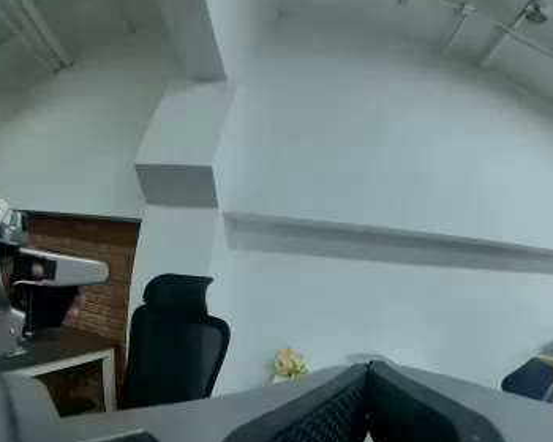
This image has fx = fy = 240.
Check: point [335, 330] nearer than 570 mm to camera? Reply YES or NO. NO.
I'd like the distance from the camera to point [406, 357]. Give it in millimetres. About 987 mm from the camera.
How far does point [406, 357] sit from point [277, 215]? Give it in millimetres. Looks like 990 mm.
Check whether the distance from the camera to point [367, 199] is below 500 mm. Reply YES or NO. NO.
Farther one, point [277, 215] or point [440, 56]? My answer is point [440, 56].
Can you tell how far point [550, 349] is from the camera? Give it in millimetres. Maybe 760 mm.
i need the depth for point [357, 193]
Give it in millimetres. 1113 mm.
